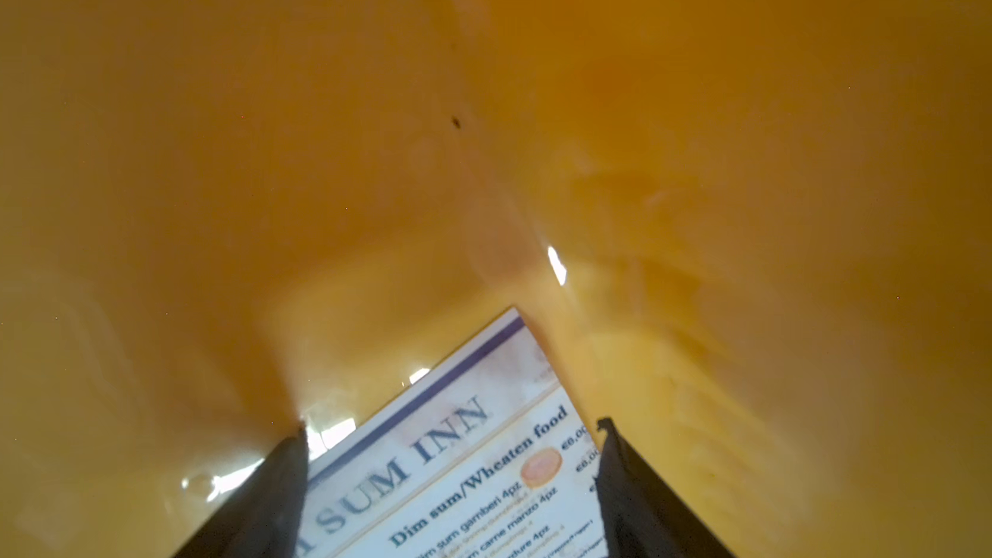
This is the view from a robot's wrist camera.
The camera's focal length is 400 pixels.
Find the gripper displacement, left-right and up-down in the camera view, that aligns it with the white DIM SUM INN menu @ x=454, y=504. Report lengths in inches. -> Right by 0.0 inches / down by 1.1 inches
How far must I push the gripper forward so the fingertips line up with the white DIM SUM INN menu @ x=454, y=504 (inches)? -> Approximately 0.3 inches
